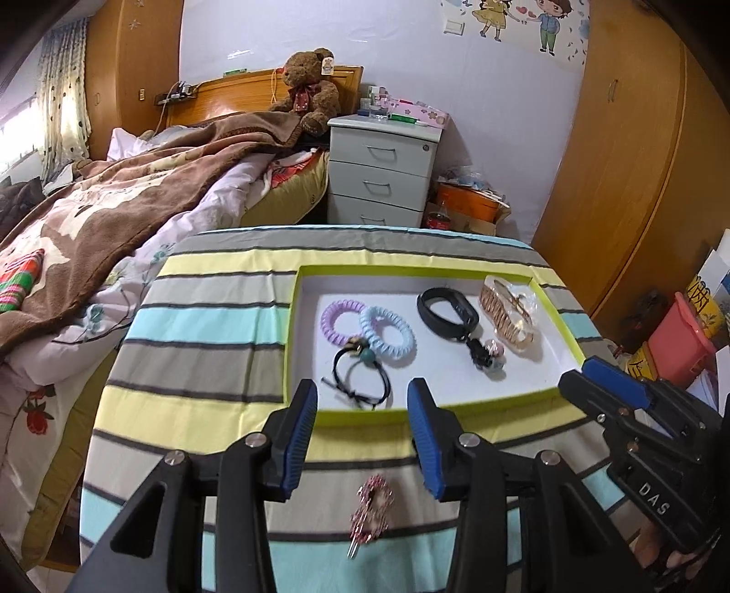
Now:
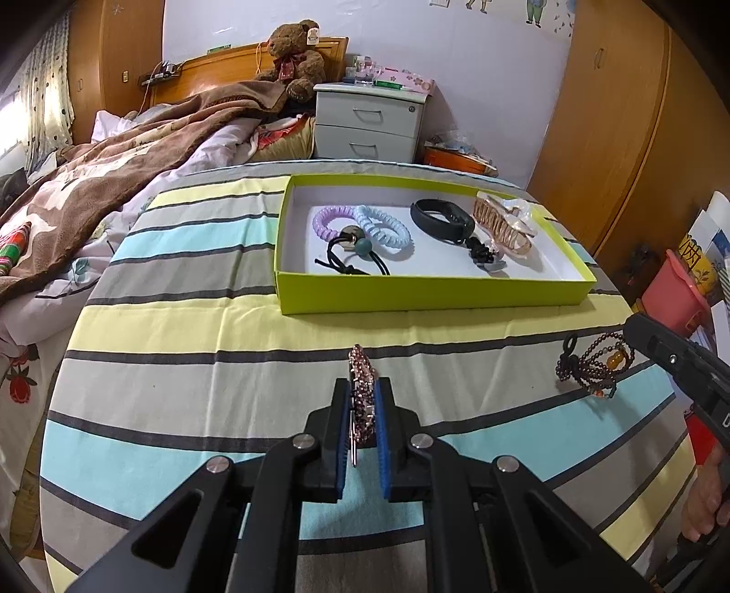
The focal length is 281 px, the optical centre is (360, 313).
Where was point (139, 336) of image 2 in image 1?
[165, 430]
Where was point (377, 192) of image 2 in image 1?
[385, 281]
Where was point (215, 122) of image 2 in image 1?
[228, 158]
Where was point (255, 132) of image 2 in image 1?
[269, 168]
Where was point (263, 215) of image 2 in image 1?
[273, 304]
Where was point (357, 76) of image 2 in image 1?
[371, 109]
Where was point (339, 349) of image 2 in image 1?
[341, 461]
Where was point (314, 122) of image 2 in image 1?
[328, 158]
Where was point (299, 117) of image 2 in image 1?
[313, 151]
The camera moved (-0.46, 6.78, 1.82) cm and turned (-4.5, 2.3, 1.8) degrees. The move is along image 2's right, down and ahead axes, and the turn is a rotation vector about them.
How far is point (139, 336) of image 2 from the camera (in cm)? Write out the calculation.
Same point in image 1: (165, 430)
Lens distortion: too large to triangulate
Depth ≈ 14.8 cm
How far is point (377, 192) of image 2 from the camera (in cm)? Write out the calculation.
Same point in image 1: (385, 281)
Lens distortion: too large to triangulate
Depth ≈ 26.9 cm
